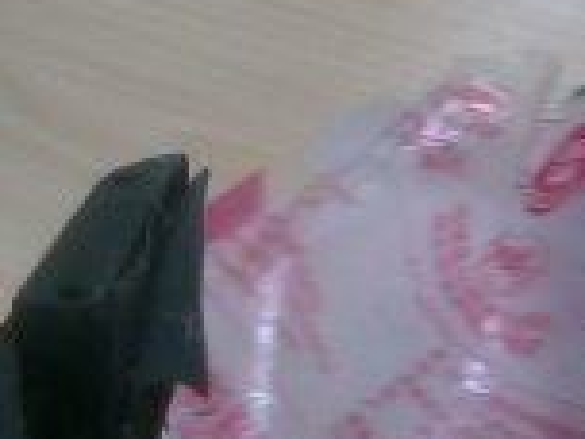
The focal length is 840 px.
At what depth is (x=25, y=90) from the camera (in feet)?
0.923

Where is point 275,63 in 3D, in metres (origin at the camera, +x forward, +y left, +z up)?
(0.289, 0.006, 0.055)

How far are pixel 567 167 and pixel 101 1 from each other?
0.666 ft

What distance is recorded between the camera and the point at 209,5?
0.312m

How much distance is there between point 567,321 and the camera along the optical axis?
0.526 ft

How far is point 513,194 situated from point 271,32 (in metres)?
0.149

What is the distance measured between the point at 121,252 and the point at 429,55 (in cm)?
23.0

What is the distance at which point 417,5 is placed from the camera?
311 millimetres

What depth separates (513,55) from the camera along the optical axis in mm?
291

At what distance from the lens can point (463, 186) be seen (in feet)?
0.587

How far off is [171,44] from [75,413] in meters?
0.239

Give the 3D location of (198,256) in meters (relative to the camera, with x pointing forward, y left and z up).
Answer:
(0.098, 0.011, -0.004)

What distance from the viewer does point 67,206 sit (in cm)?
24.8

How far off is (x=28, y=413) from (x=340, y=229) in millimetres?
107

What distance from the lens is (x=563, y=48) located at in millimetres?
294

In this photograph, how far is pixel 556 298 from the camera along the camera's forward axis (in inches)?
6.43

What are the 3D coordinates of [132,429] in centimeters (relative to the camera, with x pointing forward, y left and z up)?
(7.8, 1.4, -1.9)

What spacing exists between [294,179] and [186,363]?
0.167 metres
